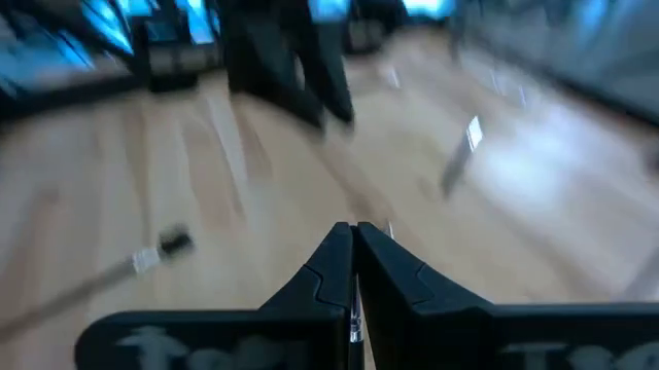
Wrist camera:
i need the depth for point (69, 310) 25.5 centimeters.
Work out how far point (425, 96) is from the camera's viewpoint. 45.8 centimeters.
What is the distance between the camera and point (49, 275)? 28.0 centimeters.
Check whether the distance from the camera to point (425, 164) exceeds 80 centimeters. Nope.
